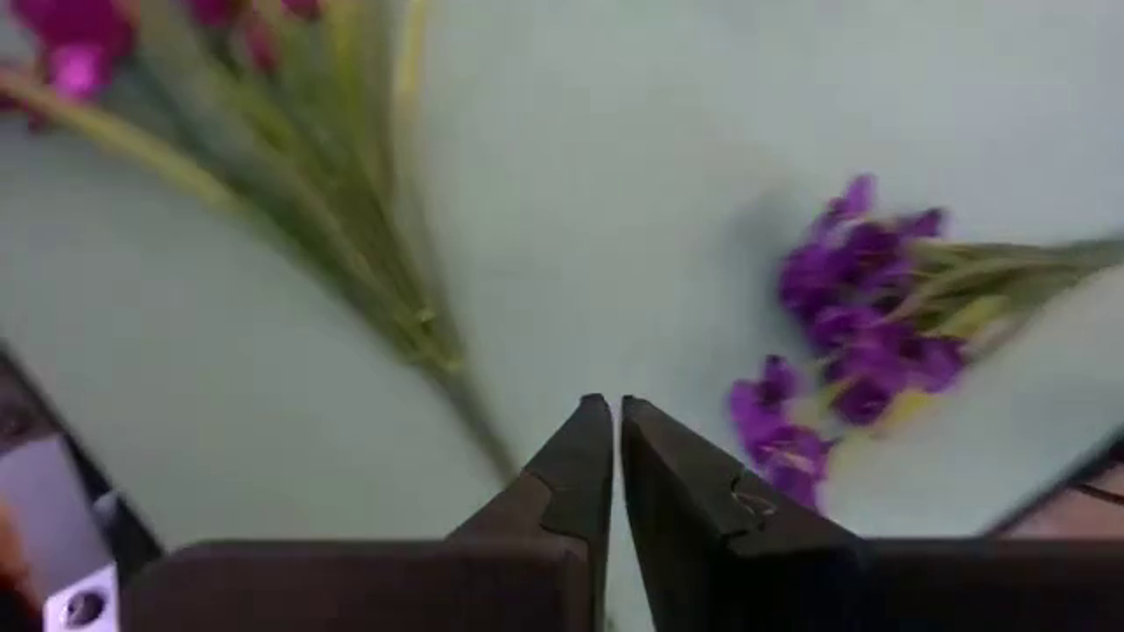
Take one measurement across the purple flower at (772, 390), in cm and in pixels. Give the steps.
Actual span: about 3.4 cm
Opposite edges: (736, 425), (793, 371)
Span in pixels = sqrt((793 - 736)^2 + (425 - 371)^2) = 79 px
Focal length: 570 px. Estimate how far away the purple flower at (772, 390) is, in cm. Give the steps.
Distance from the camera = focal length * actual span / span in pixels = 570 * 3.4 / 79 = 24.5 cm
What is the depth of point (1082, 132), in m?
0.270
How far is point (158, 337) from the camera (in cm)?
18.7
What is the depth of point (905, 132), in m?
0.246
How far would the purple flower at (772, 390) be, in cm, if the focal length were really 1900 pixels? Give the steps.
Distance from the camera = focal length * actual span / span in pixels = 1900 * 3.4 / 79 = 81.8 cm
